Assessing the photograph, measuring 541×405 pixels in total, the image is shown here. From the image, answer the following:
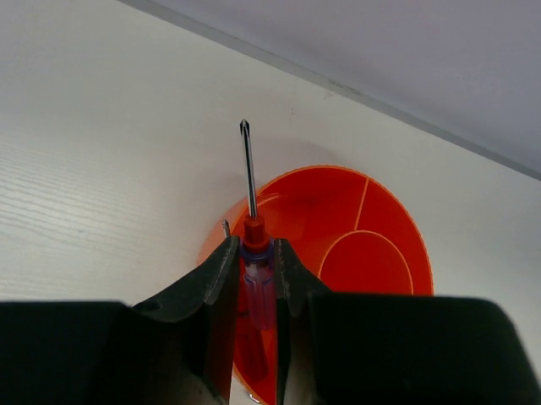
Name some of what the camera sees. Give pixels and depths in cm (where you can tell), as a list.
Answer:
- blue-handled screwdriver [248,177]
- orange tub [372,211]: 23.2 cm

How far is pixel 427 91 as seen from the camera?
13.76 inches

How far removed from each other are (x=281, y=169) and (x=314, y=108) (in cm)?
7.6

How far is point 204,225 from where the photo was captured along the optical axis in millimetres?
261

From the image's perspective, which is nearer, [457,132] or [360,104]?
[360,104]

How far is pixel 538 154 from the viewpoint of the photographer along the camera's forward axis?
438 millimetres

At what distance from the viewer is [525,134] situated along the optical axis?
1.308ft

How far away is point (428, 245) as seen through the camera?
0.351m

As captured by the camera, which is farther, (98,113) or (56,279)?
(98,113)

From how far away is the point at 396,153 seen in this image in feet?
1.169

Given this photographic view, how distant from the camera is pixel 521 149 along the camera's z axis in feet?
1.415

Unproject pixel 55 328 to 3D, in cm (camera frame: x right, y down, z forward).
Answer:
(-2.1, 1.2, 3.2)

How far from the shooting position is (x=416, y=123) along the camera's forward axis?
1.293 feet

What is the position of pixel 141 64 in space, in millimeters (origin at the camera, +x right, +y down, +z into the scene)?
(-101, -115, 264)

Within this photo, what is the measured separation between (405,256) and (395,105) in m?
0.219

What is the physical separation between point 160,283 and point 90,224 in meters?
0.064

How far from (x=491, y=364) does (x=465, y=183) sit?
16.75 inches

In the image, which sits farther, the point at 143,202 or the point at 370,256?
the point at 143,202
